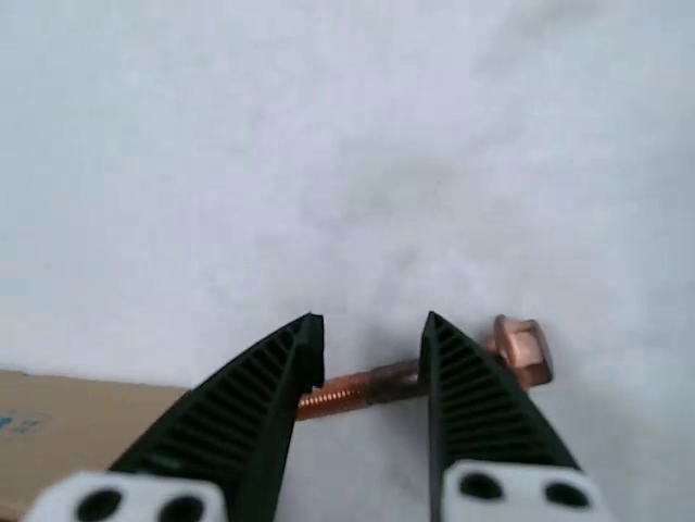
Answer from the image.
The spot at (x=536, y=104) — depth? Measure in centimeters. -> 11.3 centimeters.
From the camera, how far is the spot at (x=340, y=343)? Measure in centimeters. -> 14.4 centimeters.
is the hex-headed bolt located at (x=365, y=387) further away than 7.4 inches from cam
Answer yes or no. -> No.
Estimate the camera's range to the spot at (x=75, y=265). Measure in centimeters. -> 15.9 centimeters.
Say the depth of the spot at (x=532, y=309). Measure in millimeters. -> 127 millimeters.
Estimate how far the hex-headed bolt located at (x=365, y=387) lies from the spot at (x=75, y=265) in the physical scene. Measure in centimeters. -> 10.1 centimeters.
